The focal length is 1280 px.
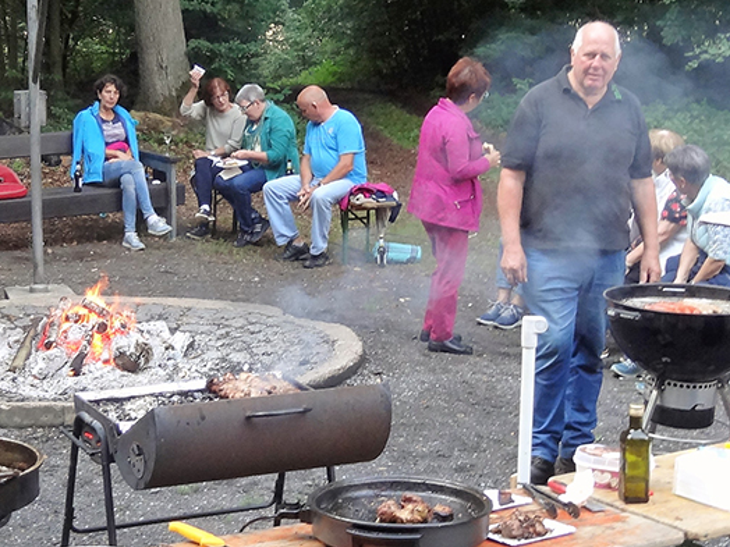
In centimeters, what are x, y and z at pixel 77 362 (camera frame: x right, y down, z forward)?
(-169, 52, 739)

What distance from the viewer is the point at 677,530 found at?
333cm

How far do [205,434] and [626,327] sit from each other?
1670mm

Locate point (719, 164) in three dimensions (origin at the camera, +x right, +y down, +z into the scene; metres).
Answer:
(4.20, -1.29, 16.24)

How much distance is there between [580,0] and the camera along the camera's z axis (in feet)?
62.7

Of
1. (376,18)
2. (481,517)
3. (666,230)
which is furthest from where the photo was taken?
(376,18)

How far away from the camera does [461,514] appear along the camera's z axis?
3.18 metres

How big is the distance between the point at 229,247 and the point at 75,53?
935 centimetres

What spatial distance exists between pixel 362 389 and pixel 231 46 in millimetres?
14361

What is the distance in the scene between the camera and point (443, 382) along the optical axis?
8.07 metres

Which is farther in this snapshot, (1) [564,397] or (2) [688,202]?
(2) [688,202]

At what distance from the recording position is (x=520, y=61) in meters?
19.5

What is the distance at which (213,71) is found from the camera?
18.0 metres

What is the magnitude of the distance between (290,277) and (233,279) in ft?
1.64

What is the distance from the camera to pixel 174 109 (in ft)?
53.8

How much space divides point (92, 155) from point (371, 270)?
2.93m

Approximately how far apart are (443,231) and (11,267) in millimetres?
4287

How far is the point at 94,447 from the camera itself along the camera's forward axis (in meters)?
4.17

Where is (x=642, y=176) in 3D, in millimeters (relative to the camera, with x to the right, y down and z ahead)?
(1260, -443, 6162)

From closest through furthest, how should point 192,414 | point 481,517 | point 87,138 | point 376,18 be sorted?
point 481,517 → point 192,414 → point 87,138 → point 376,18

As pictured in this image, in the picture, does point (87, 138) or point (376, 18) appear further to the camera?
point (376, 18)

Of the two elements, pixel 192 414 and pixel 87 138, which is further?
pixel 87 138

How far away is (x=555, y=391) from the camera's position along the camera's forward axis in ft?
19.9
